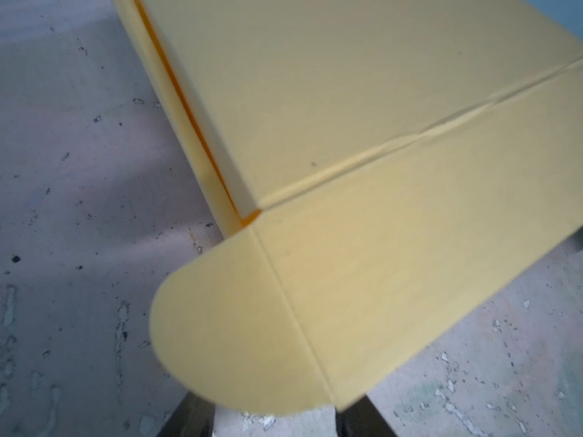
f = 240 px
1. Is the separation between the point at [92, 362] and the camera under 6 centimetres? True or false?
false
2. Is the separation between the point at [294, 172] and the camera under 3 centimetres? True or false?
false
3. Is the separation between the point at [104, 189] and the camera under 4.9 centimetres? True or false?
false
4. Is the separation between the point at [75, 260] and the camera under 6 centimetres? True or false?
false
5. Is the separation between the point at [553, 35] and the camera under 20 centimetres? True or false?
true
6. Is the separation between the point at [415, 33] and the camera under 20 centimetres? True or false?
true
